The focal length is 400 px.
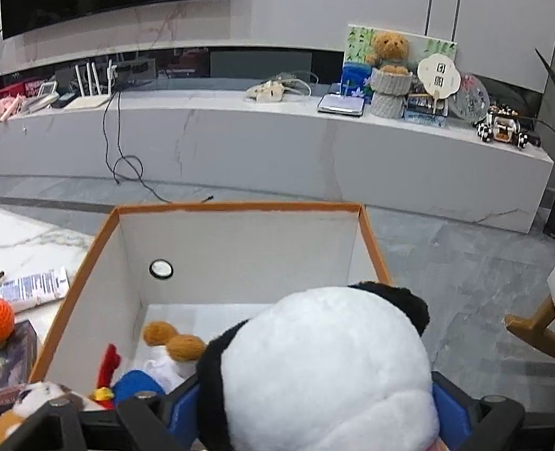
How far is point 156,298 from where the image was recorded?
1.188 feet

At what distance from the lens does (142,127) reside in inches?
55.37

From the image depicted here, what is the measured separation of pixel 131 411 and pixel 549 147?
5.342 ft

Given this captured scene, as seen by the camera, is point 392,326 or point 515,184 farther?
point 515,184

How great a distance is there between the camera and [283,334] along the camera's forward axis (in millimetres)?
111

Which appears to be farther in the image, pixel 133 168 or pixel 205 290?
pixel 133 168

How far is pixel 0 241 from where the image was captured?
486 mm

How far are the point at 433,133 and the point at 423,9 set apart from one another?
47.7cm

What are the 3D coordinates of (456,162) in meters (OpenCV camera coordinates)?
(0.571, -0.218, 1.194)

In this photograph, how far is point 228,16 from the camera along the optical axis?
137.5cm

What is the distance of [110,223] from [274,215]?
138mm

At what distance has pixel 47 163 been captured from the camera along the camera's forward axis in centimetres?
159.1

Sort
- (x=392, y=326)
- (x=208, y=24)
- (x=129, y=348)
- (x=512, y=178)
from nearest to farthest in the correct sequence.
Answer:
(x=392, y=326) → (x=129, y=348) → (x=512, y=178) → (x=208, y=24)

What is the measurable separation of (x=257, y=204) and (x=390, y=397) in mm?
231

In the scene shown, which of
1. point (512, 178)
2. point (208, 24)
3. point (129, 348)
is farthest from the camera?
point (208, 24)

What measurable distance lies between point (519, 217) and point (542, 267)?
0.211 metres

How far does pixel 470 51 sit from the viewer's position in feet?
3.989

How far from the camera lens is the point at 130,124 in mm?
1411

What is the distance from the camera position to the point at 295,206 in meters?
0.314

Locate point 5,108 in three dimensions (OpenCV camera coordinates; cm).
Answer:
(-134.7, -62.2, 156.1)

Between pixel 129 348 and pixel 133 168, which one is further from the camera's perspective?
pixel 133 168

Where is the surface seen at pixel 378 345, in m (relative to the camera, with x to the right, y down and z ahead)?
(0.028, 0.033, 0.105)

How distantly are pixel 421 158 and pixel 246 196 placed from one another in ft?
2.014
